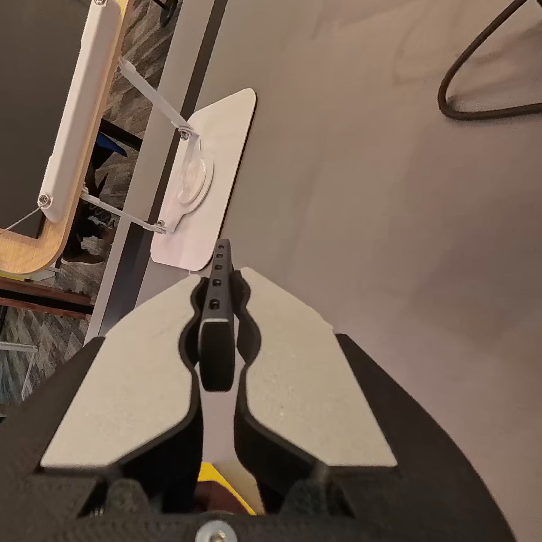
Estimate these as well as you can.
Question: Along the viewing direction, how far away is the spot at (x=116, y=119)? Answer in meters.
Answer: around 3.35 m

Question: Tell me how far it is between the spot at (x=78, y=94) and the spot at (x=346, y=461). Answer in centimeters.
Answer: around 37 cm

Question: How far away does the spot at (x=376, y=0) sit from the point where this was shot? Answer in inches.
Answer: around 13 in

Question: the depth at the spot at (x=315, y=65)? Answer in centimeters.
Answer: around 37 cm

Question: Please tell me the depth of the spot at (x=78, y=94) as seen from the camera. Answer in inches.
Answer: around 12 in

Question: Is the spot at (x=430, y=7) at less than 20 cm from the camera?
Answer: no

